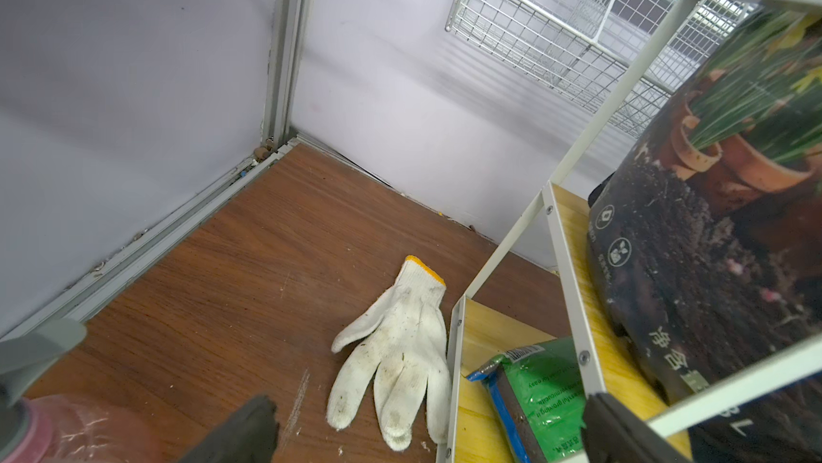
Query: With x counting up from the image's left edge, would assigning the white glove's x to the pink bottle located at (57, 456) by mistake give an x that is too small or too large?
Result: Too large
Query: If the white glove were pushed sideways until it fit snugly against the green packet located at (531, 378), which way would it travel in the photo, left or right?
Result: Right
Query: Which side edge, right or left, could the pink bottle located at (57, 456) reach only after the longer sideways trip?
Result: Right
Query: Pulled directly away from the camera, would the white glove lead the way ahead of the pink bottle located at (57, 456)?
Result: Yes
